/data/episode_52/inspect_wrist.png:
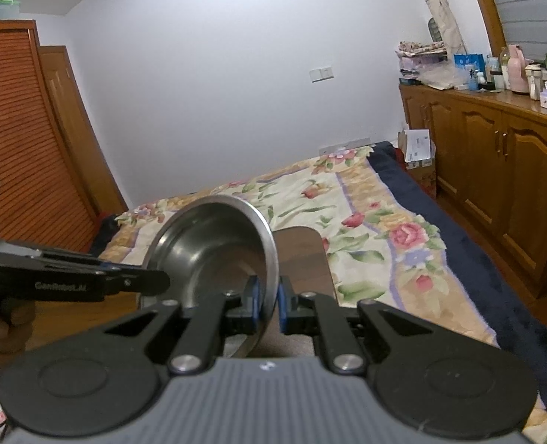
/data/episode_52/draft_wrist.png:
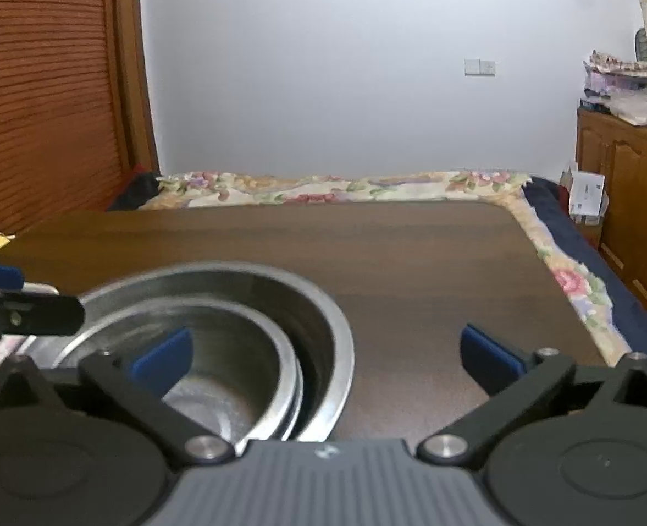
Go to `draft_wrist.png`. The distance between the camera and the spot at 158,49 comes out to 200 cm.
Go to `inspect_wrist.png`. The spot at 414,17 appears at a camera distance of 142 cm.
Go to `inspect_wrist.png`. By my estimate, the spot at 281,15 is 152 cm from the camera.
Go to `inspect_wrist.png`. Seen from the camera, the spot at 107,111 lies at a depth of 183 cm.
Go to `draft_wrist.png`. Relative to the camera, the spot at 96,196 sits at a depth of 121 cm.
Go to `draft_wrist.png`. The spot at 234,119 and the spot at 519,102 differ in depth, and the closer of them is the spot at 519,102.
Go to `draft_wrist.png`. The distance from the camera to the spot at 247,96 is 206 cm.
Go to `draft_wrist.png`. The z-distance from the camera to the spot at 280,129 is 211 cm.
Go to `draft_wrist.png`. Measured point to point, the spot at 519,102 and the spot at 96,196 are 201 cm apart.
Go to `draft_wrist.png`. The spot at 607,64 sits 141 cm from the camera.
